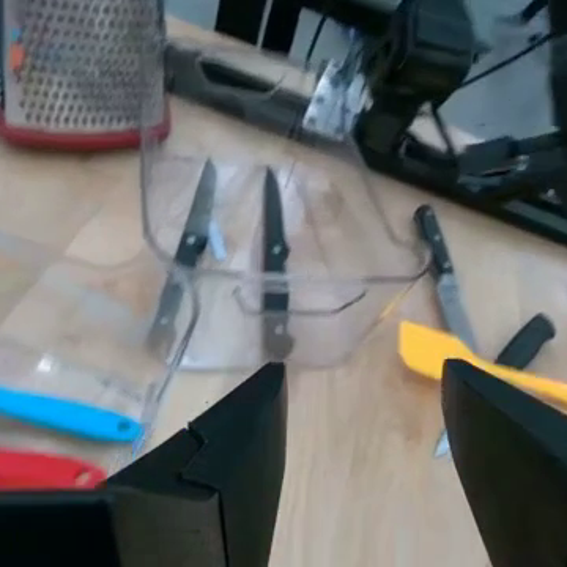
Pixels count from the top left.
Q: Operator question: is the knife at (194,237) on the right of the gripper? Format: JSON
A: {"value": false}
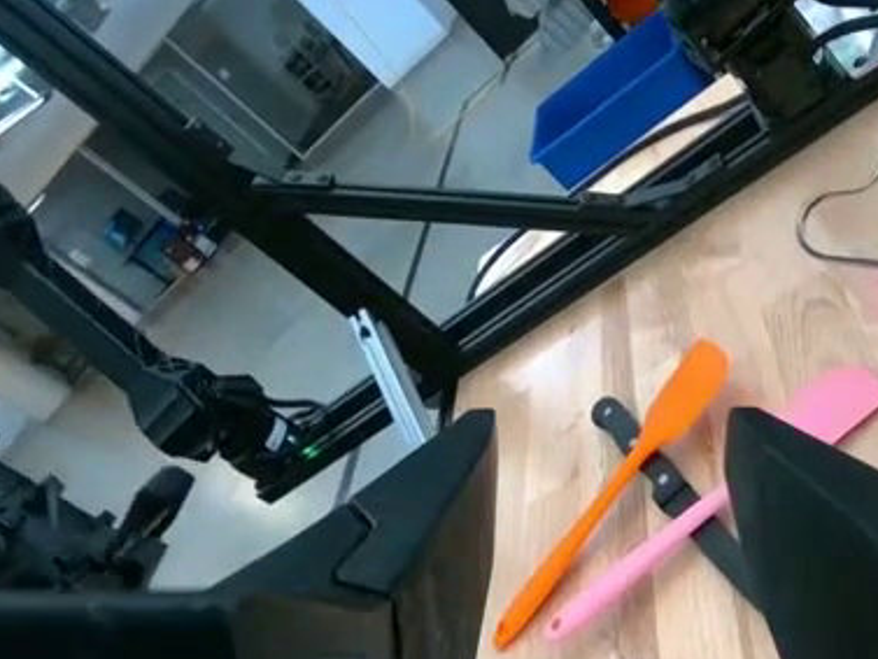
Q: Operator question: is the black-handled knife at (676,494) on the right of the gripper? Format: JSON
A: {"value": true}
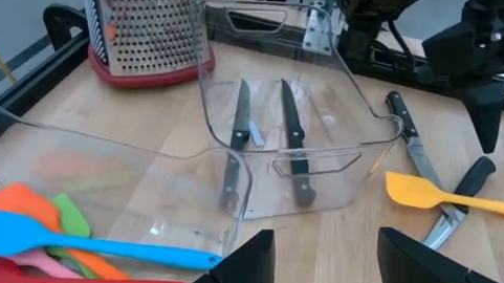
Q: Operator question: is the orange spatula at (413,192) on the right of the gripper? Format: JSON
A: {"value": true}
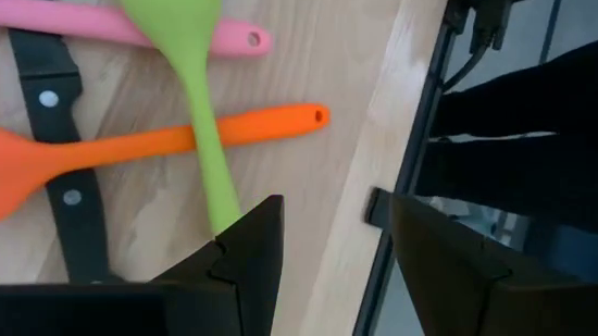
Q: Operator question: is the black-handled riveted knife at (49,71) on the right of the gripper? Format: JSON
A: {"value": false}
